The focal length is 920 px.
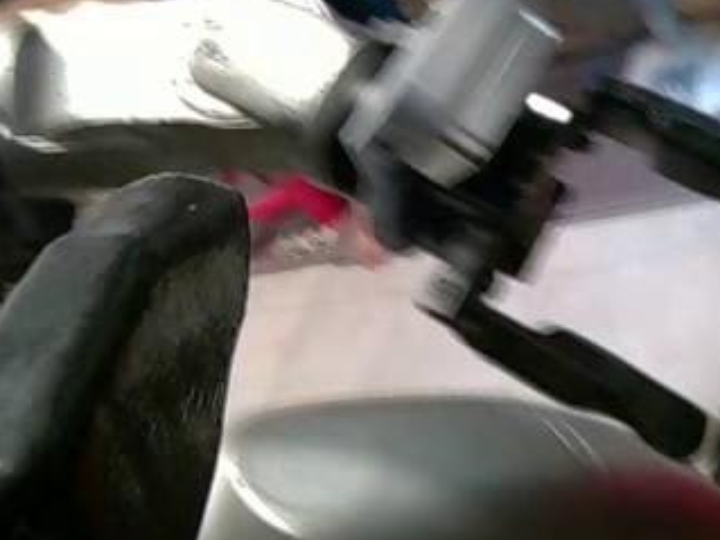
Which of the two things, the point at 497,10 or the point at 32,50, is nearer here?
the point at 497,10

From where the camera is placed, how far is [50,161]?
31.5cm

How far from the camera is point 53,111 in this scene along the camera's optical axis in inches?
12.07

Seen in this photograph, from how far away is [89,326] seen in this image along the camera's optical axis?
0.225 feet

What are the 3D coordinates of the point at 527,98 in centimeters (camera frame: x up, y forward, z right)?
(4.5, 23.4, 4.4)

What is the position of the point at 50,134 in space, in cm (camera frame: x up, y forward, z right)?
(4.4, 30.9, -9.7)

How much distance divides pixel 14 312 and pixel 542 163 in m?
0.197

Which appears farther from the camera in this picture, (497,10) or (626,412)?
(626,412)

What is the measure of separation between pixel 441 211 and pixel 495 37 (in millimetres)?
56

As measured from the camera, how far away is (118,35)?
0.304 metres

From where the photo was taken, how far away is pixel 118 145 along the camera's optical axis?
30.5 cm

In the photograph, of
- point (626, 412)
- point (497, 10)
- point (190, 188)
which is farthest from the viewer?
point (626, 412)

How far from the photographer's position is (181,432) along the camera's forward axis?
0.084 meters

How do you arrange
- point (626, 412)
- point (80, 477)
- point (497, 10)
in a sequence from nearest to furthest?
point (80, 477) < point (497, 10) < point (626, 412)

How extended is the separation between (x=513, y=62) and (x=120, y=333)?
17.6cm

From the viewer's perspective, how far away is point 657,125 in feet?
0.839

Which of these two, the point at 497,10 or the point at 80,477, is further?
the point at 497,10

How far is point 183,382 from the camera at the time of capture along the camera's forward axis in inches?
3.30

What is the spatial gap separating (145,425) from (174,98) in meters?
0.232

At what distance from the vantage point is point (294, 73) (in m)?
0.271

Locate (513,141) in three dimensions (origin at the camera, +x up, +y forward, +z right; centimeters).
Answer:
(3.6, 25.2, 4.3)

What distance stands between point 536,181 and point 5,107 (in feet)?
0.566

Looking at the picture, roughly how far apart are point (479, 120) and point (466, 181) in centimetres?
2.8
